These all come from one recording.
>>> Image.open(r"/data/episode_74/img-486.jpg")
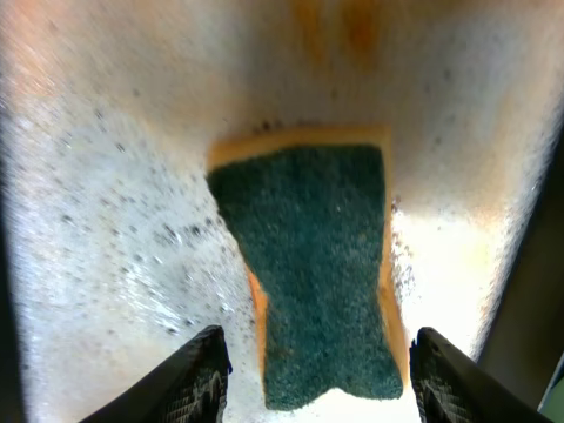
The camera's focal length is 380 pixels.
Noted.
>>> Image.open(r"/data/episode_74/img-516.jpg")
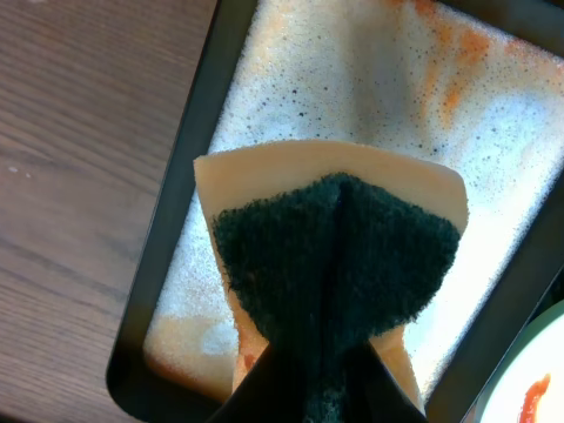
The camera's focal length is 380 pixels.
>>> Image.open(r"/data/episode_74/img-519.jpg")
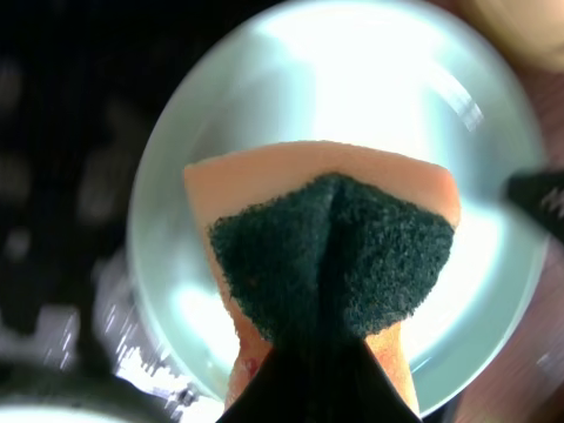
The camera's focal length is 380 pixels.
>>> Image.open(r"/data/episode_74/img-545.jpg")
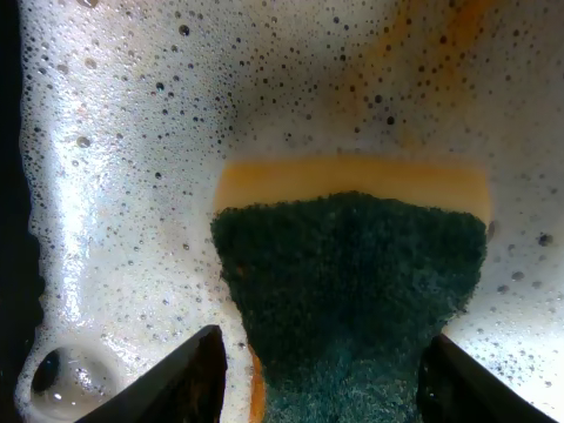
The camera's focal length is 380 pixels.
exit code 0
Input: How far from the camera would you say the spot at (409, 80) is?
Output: approximately 7.8cm
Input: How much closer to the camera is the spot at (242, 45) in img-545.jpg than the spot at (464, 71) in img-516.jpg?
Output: 9.8cm
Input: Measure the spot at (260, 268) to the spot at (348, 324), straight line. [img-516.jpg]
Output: approximately 2.2cm
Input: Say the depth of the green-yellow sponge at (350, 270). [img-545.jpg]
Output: approximately 7.8cm
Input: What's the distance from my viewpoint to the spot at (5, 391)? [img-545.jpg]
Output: approximately 11.0cm
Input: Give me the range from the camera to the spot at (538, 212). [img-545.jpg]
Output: approximately 8.2cm
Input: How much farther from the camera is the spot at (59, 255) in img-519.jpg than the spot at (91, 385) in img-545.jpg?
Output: 2.8cm
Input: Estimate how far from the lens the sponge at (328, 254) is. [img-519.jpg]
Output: approximately 7.8cm
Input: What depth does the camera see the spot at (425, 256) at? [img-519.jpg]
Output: approximately 8.3cm
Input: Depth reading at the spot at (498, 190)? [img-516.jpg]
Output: approximately 19.2cm
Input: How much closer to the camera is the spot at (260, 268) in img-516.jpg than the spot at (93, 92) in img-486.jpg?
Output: 4.1cm
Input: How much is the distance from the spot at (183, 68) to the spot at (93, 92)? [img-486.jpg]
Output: approximately 3.0cm
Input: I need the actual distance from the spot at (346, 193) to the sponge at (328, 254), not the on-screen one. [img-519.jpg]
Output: approximately 1.3cm
